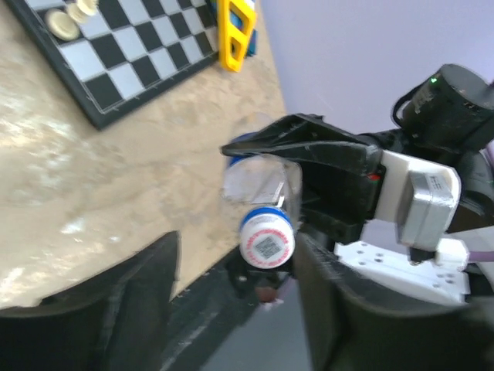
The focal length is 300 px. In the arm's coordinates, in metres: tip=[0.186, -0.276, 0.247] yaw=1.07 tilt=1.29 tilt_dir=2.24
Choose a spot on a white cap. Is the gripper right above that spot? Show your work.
White cap: at (266, 229)
Spot straight below the gripper: (39, 248)
Error right in the image ≈ 0.020 m
Error up in the image ≈ 0.005 m
Image right, in the arm's axes = (cos(yaw), sin(yaw)) = (cos(1.07), sin(1.07)) = (0.480, 0.877)
Image up, in the arm's axes = (-sin(yaw), cos(yaw)) = (-0.877, 0.480)
Move = error right · image right + error up · image up = 0.020 · (0.480, 0.877) + 0.005 · (-0.877, 0.480) = (0.005, 0.020) m
Goal = tip + move = (0.186, -0.276) + (0.005, 0.020) = (0.191, -0.256) m
Length of the move = √(0.005² + 0.020²) = 0.021 m
Lined up (within 0.02 m)? 0.021 ≥ 0.02, so no
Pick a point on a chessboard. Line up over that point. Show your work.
Chessboard: at (136, 49)
Spot straight below the gripper: (39, 248)
Error right in the image ≈ 0.059 m
Error up in the image ≈ 0.244 m
Image right, in the arm's axes = (cos(yaw), sin(yaw)) = (cos(1.07), sin(1.07)) = (0.480, 0.877)
Image up, in the arm's axes = (-sin(yaw), cos(yaw)) = (-0.877, 0.480)
Move = error right · image right + error up · image up = 0.059 · (0.480, 0.877) + 0.244 · (-0.877, 0.480) = (-0.186, 0.169) m
Goal = tip + move = (0.186, -0.276) + (-0.186, 0.169) = (0.000, -0.107) m
Length of the move = √((-0.186)² + 0.169²) = 0.251 m
Lined up before the move (within 0.02 m)? 0.251 ≥ 0.02, so no
